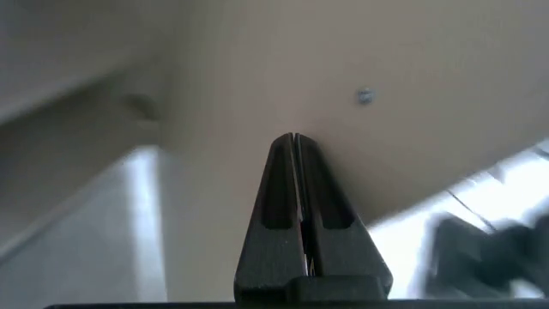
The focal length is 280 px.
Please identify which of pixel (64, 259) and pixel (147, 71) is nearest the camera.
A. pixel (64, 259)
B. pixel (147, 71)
B
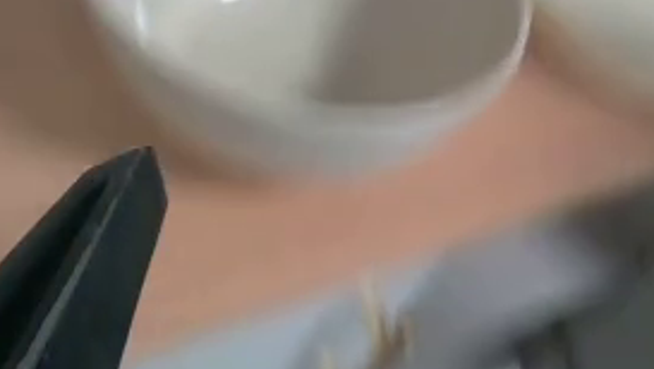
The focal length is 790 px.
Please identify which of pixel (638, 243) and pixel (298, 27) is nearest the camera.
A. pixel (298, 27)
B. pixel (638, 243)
A
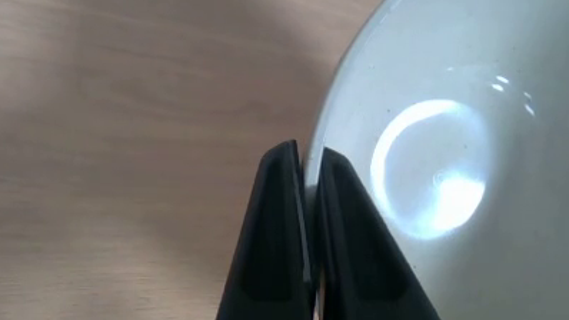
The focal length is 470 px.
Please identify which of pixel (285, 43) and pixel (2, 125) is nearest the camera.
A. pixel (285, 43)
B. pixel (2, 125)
B
